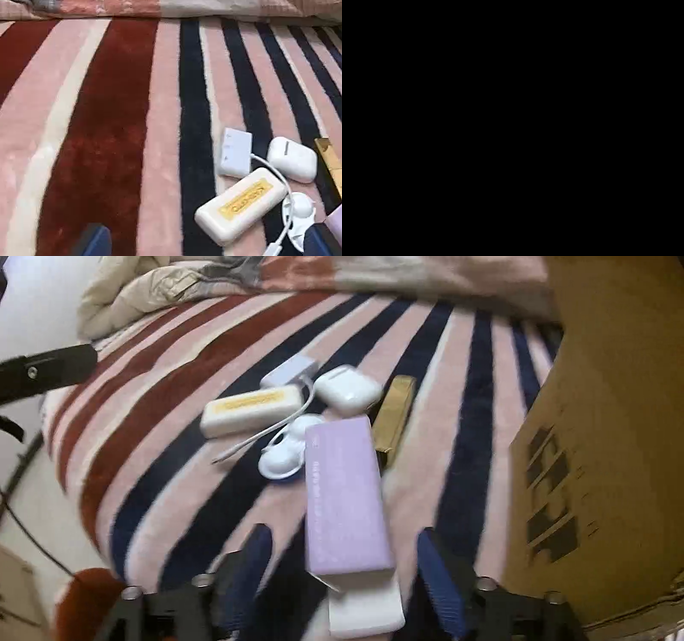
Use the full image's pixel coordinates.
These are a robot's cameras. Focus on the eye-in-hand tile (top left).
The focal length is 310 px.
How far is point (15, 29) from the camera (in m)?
0.354
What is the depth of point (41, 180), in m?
0.220
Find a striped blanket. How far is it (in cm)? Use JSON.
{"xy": [88, 156], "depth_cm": 24.9}
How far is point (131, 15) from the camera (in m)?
0.437
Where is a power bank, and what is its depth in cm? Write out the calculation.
Pixel: (242, 207)
Endpoints: (229, 187), (256, 220)
Apparent size = √((256 − 229)² + (220 − 187)²) = 43 px
Actual size ≈ 3.4 cm
Distance from the camera = focal length × actual size / apparent size = 310 × 3.4 / 43 = 24.5 cm
